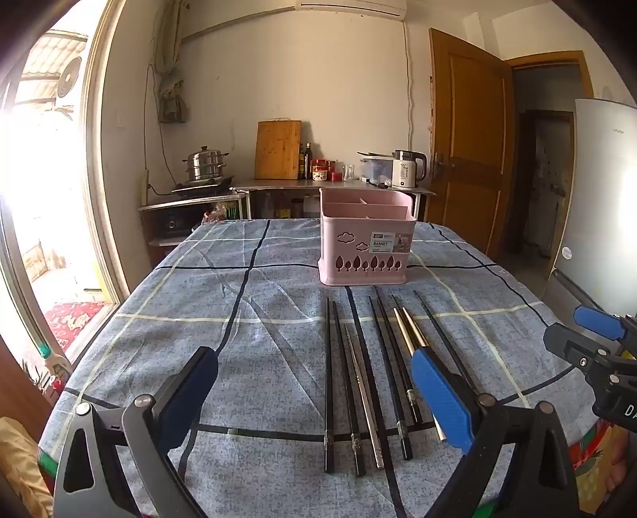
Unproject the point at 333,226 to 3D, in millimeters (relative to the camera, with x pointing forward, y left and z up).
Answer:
(348, -26, 75)

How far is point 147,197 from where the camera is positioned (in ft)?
4.078

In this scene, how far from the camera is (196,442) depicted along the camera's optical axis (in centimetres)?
15.4

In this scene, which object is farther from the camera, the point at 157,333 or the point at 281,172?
the point at 281,172

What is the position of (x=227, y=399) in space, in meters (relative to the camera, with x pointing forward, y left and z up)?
(0.198, 0.082, -0.111)

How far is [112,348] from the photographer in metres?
0.232

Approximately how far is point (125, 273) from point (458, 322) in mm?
1609

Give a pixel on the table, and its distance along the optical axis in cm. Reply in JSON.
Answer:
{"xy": [198, 302], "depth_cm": 33.6}

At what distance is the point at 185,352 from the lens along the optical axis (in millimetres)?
248

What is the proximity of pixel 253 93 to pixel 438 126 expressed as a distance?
129.5 cm

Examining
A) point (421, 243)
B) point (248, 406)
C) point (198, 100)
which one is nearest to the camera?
point (248, 406)

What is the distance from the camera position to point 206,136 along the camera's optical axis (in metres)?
1.467

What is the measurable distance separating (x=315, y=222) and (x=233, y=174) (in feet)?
4.207

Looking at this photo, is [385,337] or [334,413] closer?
[334,413]

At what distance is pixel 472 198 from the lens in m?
1.414

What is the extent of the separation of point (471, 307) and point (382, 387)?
218 mm

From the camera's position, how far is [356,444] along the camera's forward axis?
163mm

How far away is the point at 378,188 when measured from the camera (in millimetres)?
1333
